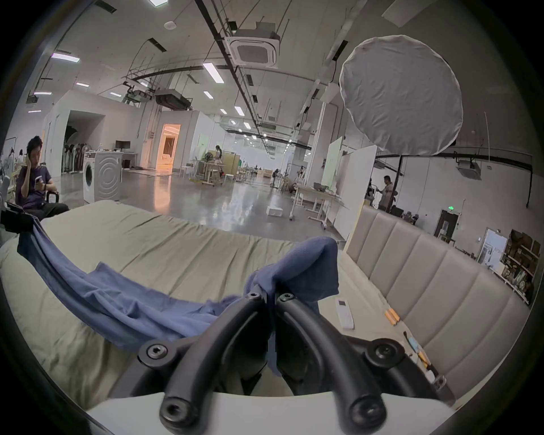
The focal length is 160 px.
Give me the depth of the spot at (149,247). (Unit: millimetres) That's 559 mm.
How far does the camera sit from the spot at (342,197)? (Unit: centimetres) The camera is 322.6 cm from the spot at (342,197).
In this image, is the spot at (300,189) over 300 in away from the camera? no
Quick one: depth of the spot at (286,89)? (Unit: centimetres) Roughly 544.4 cm from the viewpoint.
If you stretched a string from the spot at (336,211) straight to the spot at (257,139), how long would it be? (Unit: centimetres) It's about 538.4 cm.
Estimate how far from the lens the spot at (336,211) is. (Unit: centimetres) About 343.3 cm from the camera.
